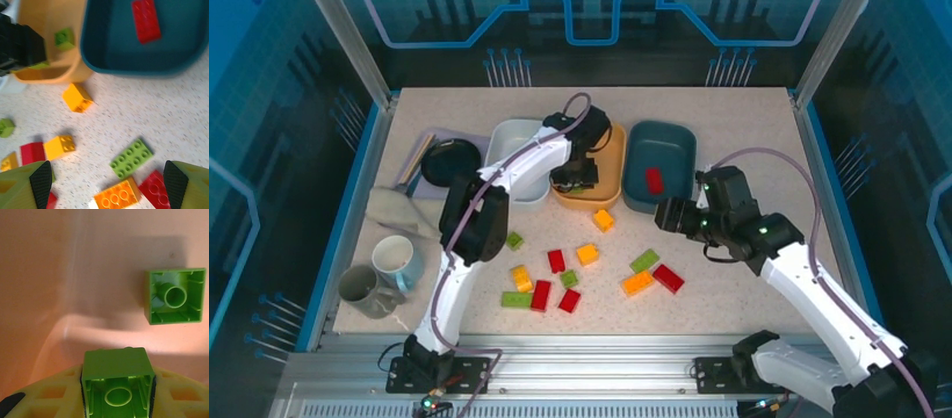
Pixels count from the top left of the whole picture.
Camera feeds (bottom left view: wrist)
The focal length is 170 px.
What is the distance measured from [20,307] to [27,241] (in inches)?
1.17

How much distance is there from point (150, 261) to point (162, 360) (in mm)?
76

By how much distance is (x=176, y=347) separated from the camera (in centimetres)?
12.7

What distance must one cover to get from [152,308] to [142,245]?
42 millimetres

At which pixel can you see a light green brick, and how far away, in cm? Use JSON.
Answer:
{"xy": [117, 381], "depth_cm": 8.1}

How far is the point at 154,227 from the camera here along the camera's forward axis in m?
0.106

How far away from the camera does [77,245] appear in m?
0.110

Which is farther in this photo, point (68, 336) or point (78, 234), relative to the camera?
point (68, 336)

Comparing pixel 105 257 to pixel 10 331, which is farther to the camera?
pixel 105 257

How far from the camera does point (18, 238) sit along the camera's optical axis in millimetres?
70

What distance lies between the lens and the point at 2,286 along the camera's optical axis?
6.7 cm

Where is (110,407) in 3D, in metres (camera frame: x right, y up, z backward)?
(0.003, -0.047, -0.084)

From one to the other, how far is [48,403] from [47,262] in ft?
0.231

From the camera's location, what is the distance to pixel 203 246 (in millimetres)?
107

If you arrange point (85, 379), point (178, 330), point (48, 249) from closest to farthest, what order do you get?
point (85, 379) < point (48, 249) < point (178, 330)

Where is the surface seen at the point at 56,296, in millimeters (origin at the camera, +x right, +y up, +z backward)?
(-31, 11, -112)

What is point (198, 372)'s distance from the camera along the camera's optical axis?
13.1cm

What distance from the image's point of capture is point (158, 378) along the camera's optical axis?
7.2cm
